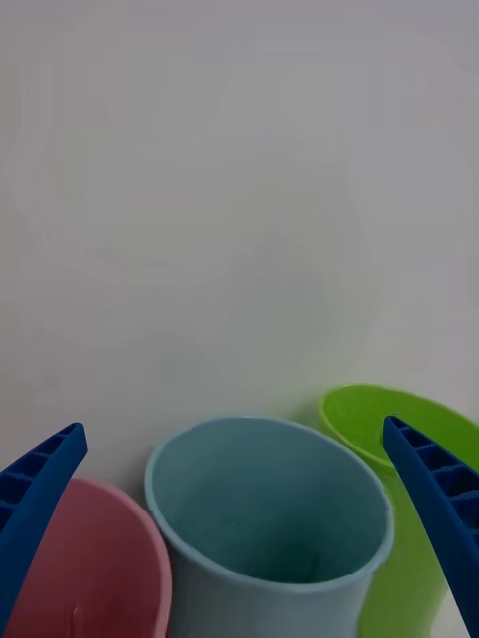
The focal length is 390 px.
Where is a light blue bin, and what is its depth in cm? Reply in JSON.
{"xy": [269, 517], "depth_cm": 34.3}
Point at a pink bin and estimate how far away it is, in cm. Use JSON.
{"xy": [90, 568], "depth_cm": 24.1}
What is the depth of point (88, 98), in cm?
22.9
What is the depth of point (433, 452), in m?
0.124
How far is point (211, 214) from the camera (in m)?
0.285
